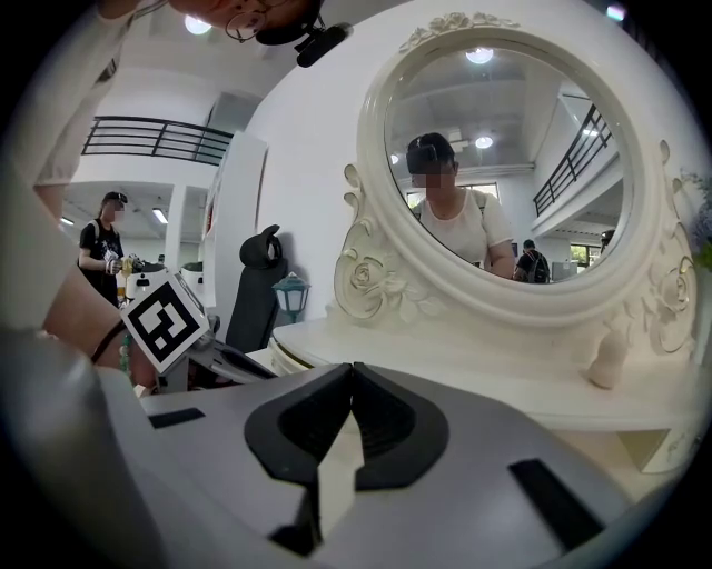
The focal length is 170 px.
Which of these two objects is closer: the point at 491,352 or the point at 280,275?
the point at 491,352

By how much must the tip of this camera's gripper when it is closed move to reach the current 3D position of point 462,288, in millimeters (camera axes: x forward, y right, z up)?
(93, 144, 43)

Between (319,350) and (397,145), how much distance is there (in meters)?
0.39

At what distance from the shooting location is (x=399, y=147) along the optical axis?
27.1 centimetres

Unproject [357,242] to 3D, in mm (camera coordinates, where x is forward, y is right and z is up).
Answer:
(315, 1, 73)

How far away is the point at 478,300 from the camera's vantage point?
187 millimetres

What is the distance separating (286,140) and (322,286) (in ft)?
3.01

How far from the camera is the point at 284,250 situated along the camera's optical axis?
0.70m

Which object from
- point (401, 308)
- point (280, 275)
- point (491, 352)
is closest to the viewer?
point (491, 352)

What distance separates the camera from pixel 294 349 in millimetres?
212

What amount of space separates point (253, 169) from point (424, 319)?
4.369ft

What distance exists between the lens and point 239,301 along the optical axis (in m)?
0.70

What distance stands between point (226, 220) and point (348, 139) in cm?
84.5

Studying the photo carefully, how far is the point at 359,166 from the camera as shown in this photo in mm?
293

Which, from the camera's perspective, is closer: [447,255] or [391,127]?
[447,255]

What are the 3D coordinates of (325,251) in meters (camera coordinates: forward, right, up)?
(0.516, -0.099, 0.091)

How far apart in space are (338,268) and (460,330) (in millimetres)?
244

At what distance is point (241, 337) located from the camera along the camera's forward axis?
1.969 ft

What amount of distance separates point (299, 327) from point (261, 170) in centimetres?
122.5

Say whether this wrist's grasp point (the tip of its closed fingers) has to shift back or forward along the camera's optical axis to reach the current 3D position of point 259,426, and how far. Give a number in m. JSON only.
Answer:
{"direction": "back", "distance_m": 0.065}

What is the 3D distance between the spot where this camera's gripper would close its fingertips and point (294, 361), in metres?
0.14

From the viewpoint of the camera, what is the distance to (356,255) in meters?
0.32

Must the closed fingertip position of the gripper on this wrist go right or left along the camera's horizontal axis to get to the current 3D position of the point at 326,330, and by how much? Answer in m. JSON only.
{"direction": "left", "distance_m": 0.049}

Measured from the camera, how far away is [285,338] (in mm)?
246

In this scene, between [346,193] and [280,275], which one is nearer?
[346,193]

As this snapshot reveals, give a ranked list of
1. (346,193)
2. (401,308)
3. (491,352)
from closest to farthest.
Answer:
1. (491,352)
2. (401,308)
3. (346,193)

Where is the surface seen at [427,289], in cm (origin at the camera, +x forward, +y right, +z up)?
(24.0, 10.6, -1.3)
